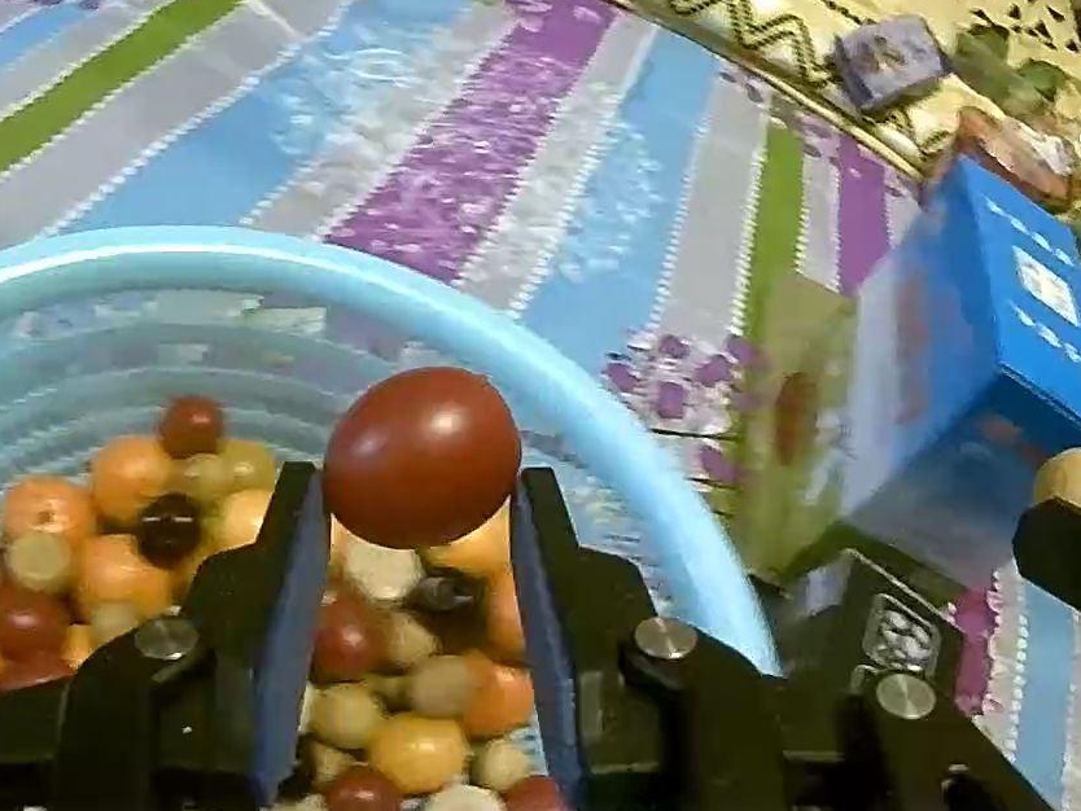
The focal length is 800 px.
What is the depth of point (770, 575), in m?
0.320
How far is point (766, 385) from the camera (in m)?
0.425
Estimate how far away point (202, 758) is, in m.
0.063
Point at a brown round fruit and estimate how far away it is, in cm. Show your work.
Location: (419, 463)
Endpoints: (325, 457), (520, 457)
Size in pixels = 520 − 325 = 195 px
True size ≈ 2.9 cm
Distance from the camera = focal length × true size / size in pixels = 800 × 2.9 / 195 = 11.9 cm
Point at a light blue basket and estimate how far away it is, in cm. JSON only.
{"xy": [1, 368], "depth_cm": 27.3}
